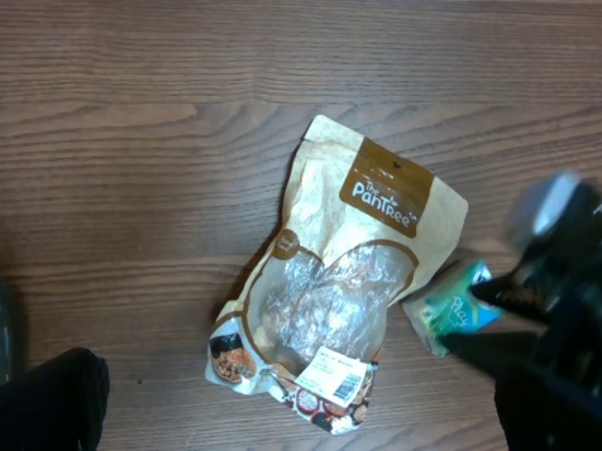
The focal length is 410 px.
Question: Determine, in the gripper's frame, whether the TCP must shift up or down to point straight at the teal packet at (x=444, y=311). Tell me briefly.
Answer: It's down.

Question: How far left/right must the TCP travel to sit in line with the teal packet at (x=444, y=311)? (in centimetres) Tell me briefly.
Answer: It's 11.7 centimeters right.

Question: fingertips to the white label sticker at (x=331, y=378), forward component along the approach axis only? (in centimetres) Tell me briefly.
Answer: Around 15.9 centimeters to go.

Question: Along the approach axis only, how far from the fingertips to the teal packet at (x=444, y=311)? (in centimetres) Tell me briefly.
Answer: Roughly 19.7 centimeters ahead of the tips.

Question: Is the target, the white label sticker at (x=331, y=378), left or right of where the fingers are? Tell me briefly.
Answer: Should be right.

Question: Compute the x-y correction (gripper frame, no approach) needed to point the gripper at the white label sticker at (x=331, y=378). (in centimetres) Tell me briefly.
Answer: The gripper should go 2.5 centimeters right and 16.7 centimeters down.

